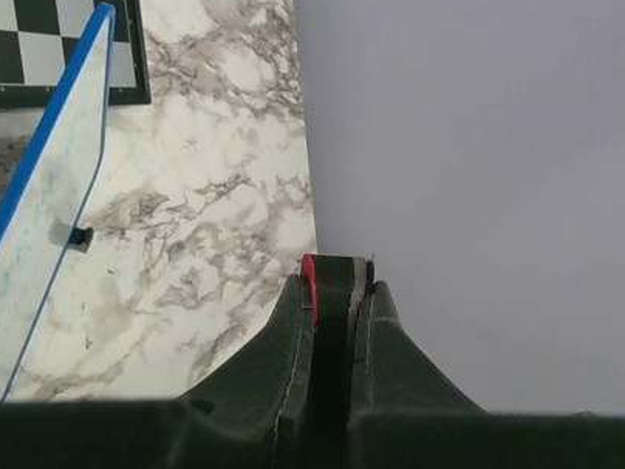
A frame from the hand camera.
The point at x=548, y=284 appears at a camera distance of 780 mm.
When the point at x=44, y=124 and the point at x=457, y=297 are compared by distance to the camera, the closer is the point at x=44, y=124.
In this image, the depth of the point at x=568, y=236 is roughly 755 mm.
